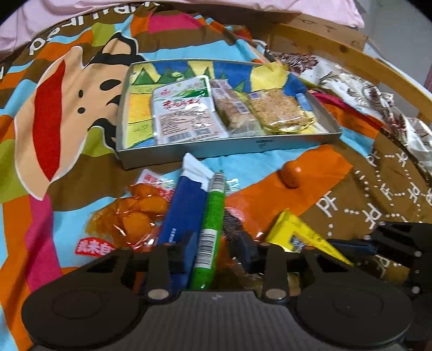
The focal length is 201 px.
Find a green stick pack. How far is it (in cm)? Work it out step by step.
Position in the image: (212, 224)
Endpoints: (201, 230), (221, 234)
Span in the image = √((221 - 201)² + (234 - 230)²) = 20 px
Physical span ≈ 1.8 cm
Distance from the camera = focal length × physical span / span in the image = 201 × 1.8 / 20 = 18.1 cm
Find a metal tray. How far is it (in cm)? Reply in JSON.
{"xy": [229, 153], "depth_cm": 26.0}
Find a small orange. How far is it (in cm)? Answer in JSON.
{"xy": [290, 174], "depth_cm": 23.3}
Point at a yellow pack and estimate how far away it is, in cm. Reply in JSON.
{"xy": [294, 229], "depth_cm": 17.6}
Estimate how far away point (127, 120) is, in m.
0.272
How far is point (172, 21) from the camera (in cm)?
38.3
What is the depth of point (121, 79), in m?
0.313
